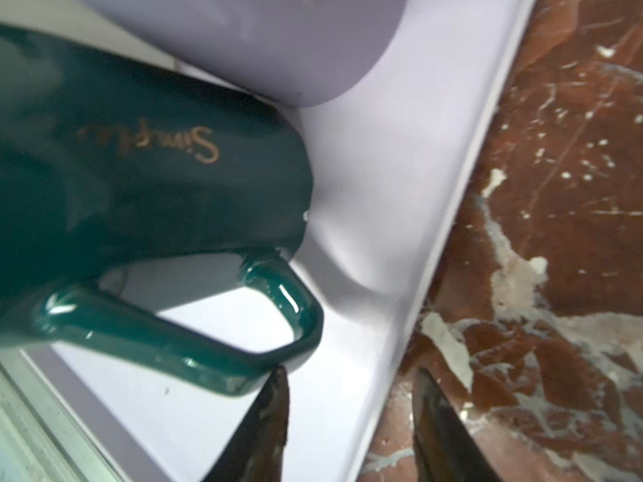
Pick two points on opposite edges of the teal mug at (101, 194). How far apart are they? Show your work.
True span ≈ 6.7 cm
Opposite edges: (83, 346), (119, 57)
Span in the image = √((119 − 83)² + (346 − 57)²) = 291 px
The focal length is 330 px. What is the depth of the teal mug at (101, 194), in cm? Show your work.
Depth = focal length × true span ÷ span in the image = 330 × 6.7 ÷ 291 = 7.6 cm
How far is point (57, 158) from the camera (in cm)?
6.8
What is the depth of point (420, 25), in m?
0.123
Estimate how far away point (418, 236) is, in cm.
12.2
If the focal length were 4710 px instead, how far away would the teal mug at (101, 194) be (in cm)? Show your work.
Depth = focal length × true span ÷ span in the image = 4710 × 6.7 ÷ 291 = 108.4 cm
